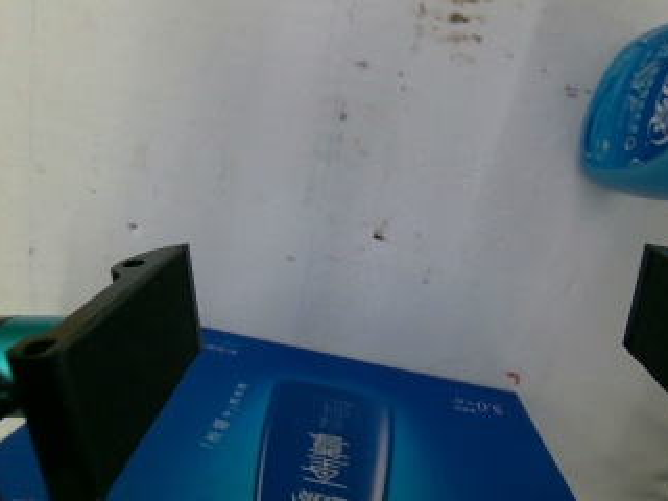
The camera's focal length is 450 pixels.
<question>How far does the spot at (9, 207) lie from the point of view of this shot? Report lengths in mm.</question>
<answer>299 millimetres</answer>
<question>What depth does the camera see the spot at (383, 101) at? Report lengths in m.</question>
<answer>0.27 metres</answer>
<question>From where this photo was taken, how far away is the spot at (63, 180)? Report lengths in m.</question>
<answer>0.29 metres</answer>
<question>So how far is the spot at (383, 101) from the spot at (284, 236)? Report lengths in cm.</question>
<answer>10 centimetres</answer>
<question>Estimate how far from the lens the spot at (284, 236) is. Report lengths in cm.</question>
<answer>29 centimetres</answer>
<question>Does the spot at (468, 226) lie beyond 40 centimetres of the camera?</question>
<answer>No</answer>
